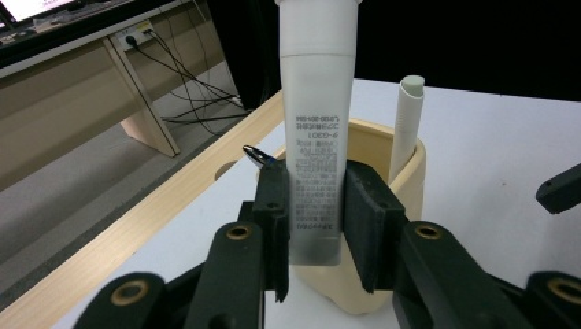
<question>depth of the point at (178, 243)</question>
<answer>Around 30.5 cm.</answer>
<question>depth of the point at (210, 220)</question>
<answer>Around 32.1 cm.</answer>
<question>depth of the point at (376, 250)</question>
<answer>Around 7.6 cm.</answer>
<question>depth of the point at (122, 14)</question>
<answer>Around 88.8 cm.</answer>
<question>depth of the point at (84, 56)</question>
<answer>Around 125.2 cm.</answer>
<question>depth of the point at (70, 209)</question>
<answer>Around 153.5 cm.</answer>
